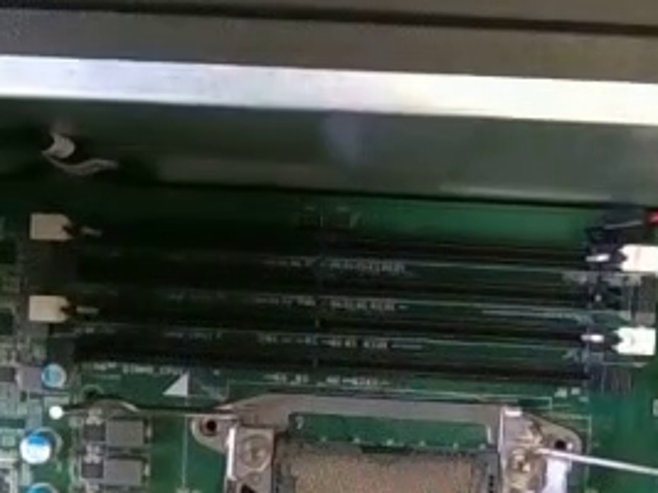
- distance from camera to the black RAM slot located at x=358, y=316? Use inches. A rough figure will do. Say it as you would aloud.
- Ten inches
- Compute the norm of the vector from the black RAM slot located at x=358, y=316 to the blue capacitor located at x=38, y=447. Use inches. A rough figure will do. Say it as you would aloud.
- Four inches
